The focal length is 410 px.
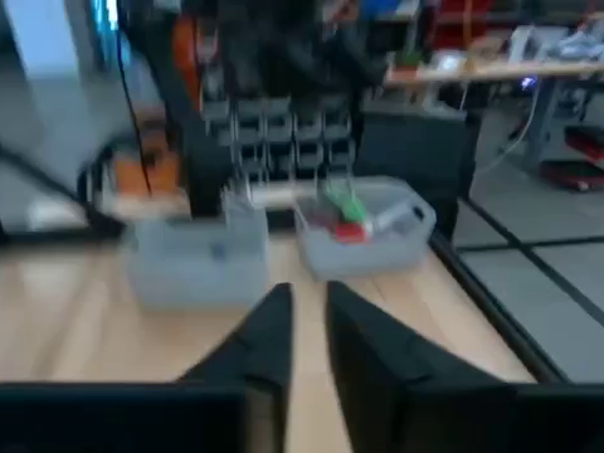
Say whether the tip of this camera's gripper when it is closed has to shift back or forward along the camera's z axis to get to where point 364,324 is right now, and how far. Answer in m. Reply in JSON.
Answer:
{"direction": "back", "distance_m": 0.030}

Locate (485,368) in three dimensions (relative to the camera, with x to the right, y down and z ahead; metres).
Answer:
(0.202, 0.158, 0.469)

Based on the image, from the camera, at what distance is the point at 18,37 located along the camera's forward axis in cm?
417.3

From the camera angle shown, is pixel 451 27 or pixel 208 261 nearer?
pixel 208 261

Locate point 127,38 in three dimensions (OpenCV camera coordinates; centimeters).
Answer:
(-27.8, -30.0, 62.4)

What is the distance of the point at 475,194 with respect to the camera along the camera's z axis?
278.9cm

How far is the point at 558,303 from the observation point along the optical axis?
1872 mm

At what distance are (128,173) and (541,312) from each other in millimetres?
2145

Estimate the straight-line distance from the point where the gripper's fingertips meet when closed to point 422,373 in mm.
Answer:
51

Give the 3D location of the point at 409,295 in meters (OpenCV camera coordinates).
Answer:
(0.147, 0.095, 0.575)

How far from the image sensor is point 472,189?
286.5 cm

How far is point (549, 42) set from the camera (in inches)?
103.30

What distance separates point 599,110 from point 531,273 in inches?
86.11

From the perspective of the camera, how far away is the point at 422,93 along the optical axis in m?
2.453

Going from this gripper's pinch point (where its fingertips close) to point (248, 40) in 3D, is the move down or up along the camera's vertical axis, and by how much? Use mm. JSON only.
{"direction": "up", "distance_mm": 184}

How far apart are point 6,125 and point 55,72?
1392 millimetres

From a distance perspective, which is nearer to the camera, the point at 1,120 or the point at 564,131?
the point at 564,131

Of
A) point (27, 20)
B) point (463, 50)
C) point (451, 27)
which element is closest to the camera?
point (463, 50)

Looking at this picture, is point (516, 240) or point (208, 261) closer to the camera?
point (208, 261)

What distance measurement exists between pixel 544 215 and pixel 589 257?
0.433m

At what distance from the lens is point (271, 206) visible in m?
0.767

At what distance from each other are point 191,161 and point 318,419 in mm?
403

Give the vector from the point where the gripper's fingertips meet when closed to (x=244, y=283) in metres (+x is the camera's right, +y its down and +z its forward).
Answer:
(-0.079, 0.058, 0.432)

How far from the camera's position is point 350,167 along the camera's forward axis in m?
2.457

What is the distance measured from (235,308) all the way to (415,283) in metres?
0.258

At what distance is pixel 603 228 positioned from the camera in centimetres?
244.6

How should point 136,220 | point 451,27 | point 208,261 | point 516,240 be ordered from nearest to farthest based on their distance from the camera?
point 208,261, point 136,220, point 516,240, point 451,27
